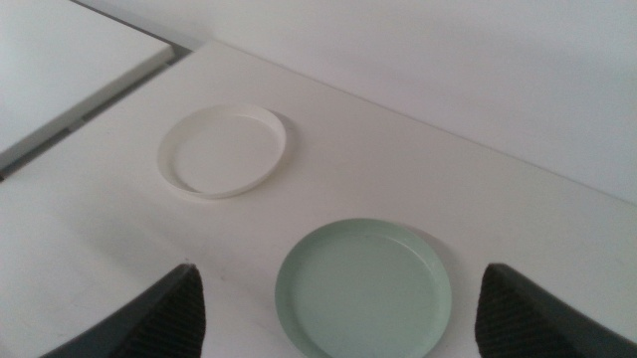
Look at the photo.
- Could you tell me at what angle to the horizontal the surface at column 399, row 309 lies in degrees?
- 0°
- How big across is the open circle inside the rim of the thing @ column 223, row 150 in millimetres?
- 167 millimeters
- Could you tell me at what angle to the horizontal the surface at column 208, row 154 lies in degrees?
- 0°
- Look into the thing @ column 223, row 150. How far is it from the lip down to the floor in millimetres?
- 13 millimeters
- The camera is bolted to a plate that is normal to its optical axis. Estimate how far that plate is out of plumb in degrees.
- 49°
